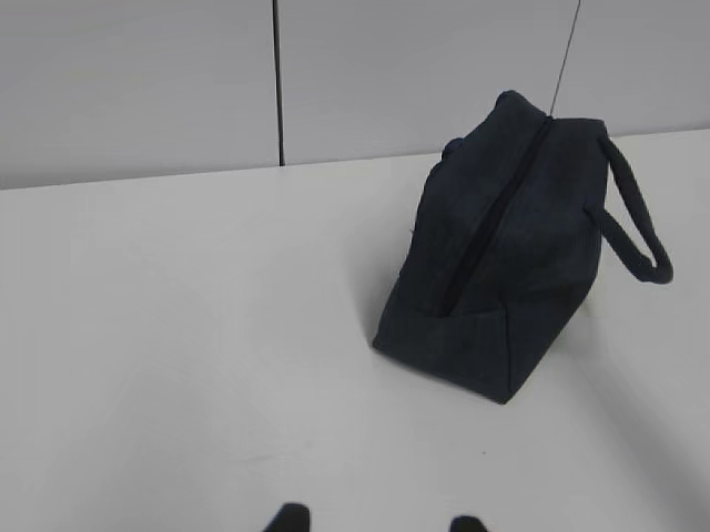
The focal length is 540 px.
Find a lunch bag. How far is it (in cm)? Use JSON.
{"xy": [510, 262], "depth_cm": 35.4}
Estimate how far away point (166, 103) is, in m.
0.629
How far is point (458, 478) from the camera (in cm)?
37.7
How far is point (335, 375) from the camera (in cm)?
43.5
